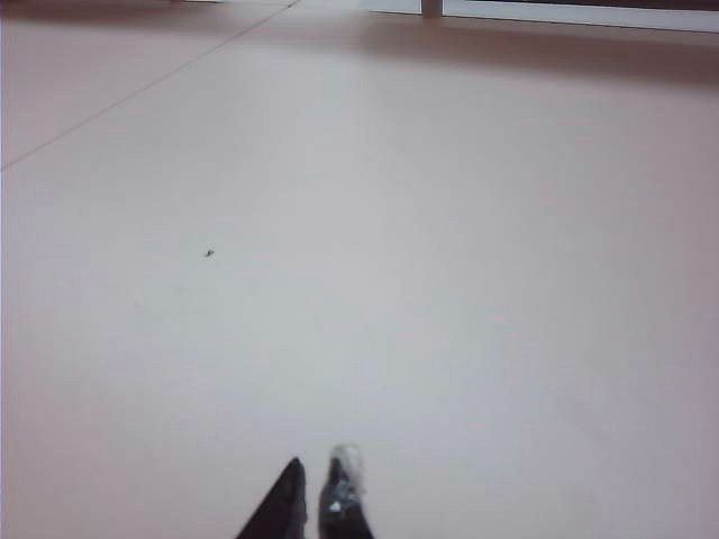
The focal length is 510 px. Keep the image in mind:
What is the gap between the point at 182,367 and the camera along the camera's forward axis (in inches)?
9.59

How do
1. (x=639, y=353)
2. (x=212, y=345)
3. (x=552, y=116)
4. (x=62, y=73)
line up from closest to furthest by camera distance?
1. (x=639, y=353)
2. (x=212, y=345)
3. (x=552, y=116)
4. (x=62, y=73)

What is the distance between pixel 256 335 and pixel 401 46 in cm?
39.1

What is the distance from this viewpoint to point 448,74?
18.42 inches

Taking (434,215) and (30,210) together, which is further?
(30,210)

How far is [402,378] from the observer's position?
0.745 ft

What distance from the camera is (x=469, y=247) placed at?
288 mm

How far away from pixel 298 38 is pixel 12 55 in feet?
1.202

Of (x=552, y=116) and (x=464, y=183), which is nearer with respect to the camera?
(x=464, y=183)

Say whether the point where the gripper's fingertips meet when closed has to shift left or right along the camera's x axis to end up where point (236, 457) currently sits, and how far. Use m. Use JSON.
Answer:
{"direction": "left", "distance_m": 0.043}

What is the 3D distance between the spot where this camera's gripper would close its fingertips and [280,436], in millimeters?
123

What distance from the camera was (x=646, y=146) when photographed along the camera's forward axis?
1.142ft

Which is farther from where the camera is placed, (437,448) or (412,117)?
(412,117)

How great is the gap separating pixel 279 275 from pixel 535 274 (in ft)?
0.454

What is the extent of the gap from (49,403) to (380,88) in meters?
0.353

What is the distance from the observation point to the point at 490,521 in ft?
0.589

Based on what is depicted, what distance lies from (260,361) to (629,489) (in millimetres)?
160

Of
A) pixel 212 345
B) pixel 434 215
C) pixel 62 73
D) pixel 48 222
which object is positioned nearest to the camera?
pixel 212 345

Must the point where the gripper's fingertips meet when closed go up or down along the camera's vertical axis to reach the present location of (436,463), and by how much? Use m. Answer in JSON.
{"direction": "down", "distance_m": 0.038}

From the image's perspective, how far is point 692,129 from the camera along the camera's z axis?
35.9 cm

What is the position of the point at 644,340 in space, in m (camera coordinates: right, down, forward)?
(0.125, 0.033, 0.231)

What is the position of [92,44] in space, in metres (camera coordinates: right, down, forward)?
(-0.337, -0.276, 0.632)

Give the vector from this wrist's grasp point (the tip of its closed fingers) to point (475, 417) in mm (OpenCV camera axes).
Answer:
(54, 24, 114)

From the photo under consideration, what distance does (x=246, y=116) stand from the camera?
441 mm

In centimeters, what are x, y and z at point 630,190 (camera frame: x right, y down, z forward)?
(16.2, -4.7, 31.4)

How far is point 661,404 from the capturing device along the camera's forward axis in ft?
0.679

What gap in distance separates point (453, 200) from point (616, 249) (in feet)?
0.321
